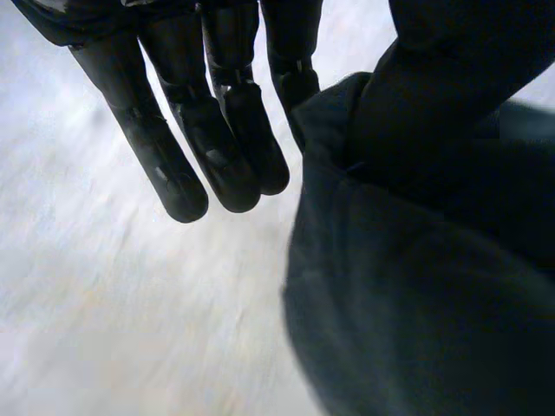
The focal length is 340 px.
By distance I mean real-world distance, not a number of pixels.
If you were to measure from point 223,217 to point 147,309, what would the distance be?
8.61 inches

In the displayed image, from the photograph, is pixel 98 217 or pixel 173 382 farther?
pixel 98 217

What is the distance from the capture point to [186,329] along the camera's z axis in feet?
1.976

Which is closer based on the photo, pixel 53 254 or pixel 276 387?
pixel 276 387

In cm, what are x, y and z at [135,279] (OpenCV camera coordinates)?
(-26.8, 12.9, 63.8)

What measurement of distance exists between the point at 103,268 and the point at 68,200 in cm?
17.5

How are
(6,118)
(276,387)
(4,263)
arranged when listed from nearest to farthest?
(276,387) < (4,263) < (6,118)

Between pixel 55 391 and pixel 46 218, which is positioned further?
pixel 46 218

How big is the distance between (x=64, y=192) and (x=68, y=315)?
0.831 ft

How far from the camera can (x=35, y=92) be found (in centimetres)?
80.2

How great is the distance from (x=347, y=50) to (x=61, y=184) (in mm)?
702

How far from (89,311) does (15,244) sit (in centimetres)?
22.1

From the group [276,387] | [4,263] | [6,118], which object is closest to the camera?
[276,387]

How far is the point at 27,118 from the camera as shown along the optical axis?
0.780 m

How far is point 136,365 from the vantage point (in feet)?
1.926

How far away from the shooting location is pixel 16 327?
0.620m

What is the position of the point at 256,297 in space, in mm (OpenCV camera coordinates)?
(-40, 157, 614)

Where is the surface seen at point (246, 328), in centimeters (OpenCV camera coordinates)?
(-5.6, 20.6, 59.8)

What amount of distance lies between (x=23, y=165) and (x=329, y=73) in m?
0.705

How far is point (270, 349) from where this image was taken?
1.914ft

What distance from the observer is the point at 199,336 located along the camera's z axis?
597 mm

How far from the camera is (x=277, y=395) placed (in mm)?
560

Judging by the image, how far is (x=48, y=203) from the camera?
70.2cm
